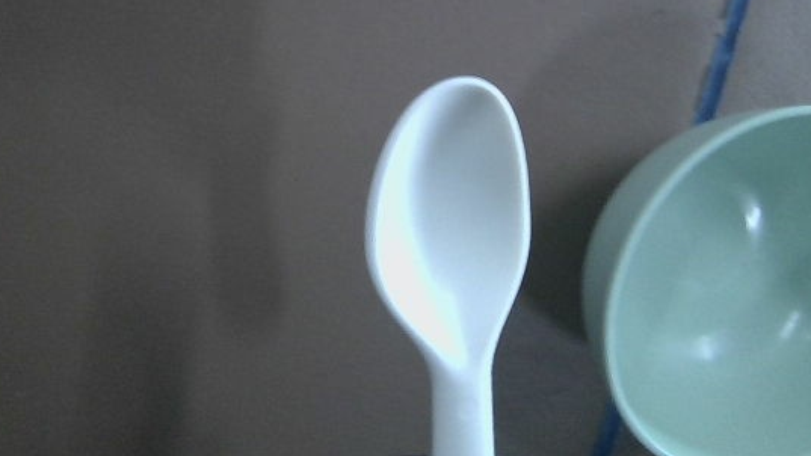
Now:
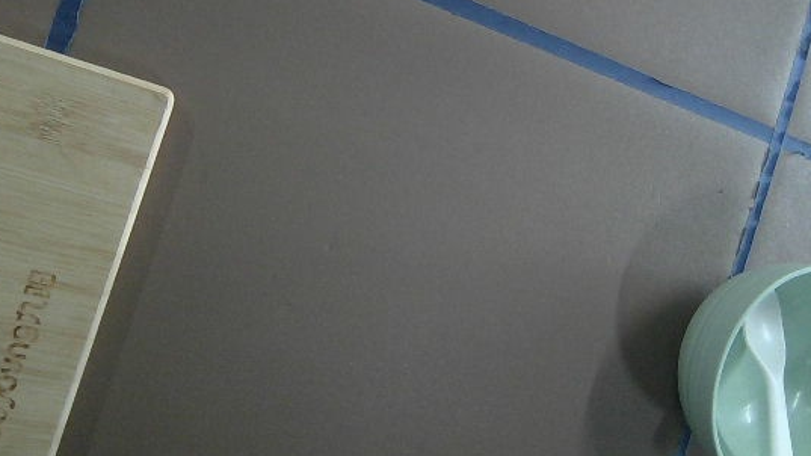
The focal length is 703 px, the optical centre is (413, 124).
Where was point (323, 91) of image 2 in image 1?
out of view
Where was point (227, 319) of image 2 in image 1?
out of view
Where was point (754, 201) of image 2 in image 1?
[723, 23]
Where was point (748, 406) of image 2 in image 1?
[709, 333]
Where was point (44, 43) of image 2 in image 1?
out of view
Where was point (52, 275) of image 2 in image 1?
out of view
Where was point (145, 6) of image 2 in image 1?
out of view
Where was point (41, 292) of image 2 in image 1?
out of view
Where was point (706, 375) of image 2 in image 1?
[610, 291]
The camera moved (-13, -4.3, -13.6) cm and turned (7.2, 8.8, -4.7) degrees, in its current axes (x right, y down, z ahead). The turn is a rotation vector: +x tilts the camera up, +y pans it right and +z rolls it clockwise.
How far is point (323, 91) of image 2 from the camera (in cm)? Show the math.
Match in image 1: out of view, so can't triangulate
Depth ≈ 33.3 cm
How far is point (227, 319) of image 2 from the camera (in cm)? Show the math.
Match in image 1: out of view, so can't triangulate
Depth ≈ 32.4 cm
